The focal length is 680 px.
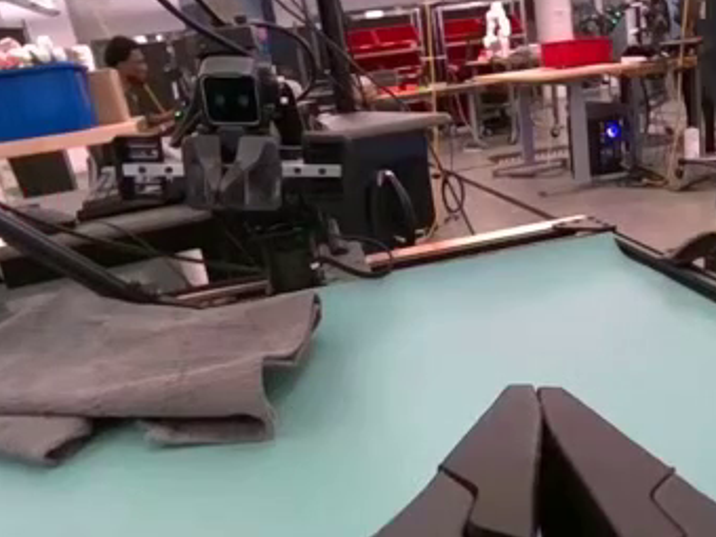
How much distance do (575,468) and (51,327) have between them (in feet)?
2.370

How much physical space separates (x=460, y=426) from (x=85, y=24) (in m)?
4.121

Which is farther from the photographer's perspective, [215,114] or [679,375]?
[215,114]

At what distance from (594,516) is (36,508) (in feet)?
1.449

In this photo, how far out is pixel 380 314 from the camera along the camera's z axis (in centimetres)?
66.2

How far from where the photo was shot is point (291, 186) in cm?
60.3

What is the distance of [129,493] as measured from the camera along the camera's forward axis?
0.425 metres

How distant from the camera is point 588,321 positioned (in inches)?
21.96

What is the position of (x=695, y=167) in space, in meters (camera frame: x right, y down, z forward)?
(1.897, -0.574, 3.550)

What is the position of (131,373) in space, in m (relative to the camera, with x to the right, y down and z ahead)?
(-0.184, 0.088, 0.591)

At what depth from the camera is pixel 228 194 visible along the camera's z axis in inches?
21.57

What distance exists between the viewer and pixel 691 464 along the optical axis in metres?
0.346

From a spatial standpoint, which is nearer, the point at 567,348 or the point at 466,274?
the point at 567,348

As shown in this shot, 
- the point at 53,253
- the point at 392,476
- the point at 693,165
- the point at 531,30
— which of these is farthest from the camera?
the point at 531,30

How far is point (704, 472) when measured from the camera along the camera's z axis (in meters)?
0.338

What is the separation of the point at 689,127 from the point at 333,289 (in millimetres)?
3499

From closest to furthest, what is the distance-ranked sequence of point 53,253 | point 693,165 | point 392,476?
point 392,476, point 53,253, point 693,165

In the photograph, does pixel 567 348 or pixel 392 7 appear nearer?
pixel 567 348

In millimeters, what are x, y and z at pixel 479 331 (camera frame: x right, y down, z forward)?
(107, 56, 580)

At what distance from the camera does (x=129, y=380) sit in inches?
22.76

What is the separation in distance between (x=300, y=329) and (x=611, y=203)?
3099 millimetres

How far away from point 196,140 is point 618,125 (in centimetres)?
362.1

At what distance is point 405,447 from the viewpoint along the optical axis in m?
0.421
